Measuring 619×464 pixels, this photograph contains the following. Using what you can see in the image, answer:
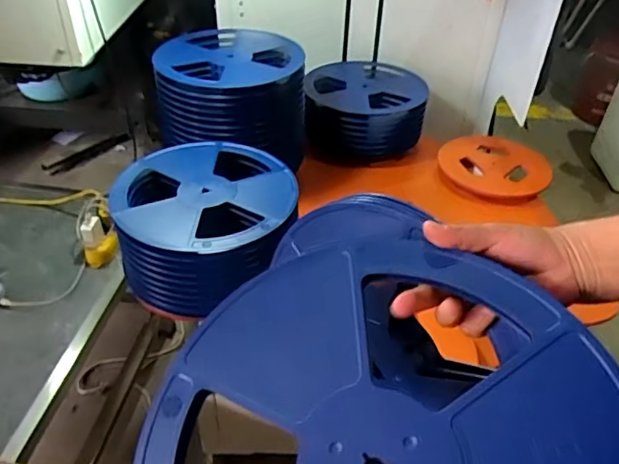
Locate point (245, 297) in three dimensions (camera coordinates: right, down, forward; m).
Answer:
(-0.049, 0.050, 0.421)

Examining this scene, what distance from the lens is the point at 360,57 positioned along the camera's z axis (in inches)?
59.15

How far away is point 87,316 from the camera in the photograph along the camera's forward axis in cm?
96.9

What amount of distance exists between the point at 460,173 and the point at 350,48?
1.531 feet

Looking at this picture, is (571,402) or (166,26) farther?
(166,26)

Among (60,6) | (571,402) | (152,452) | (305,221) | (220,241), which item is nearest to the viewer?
(571,402)

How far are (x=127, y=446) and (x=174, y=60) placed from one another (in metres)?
0.881

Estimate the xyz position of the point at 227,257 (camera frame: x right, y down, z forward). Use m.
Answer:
(-0.129, 0.041, 0.853)

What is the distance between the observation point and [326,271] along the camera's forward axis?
42.4 cm

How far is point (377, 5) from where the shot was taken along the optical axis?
55.00 inches

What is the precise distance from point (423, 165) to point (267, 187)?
514mm

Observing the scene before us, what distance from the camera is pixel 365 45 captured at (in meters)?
1.480

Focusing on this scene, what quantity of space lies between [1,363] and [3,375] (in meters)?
0.024

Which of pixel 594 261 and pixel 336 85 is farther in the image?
pixel 336 85

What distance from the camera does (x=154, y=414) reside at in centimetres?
38.9

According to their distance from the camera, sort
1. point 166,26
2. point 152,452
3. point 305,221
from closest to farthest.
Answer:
point 152,452, point 305,221, point 166,26

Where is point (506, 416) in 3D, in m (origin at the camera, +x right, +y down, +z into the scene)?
(0.123, 0.115, 0.339)

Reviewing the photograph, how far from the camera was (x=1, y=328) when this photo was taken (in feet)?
3.118

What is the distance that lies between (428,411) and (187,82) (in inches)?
32.91

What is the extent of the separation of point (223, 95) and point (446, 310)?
0.758m

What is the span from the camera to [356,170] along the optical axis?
1.292 m

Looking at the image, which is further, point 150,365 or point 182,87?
point 150,365

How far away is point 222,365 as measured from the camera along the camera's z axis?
39.7 centimetres
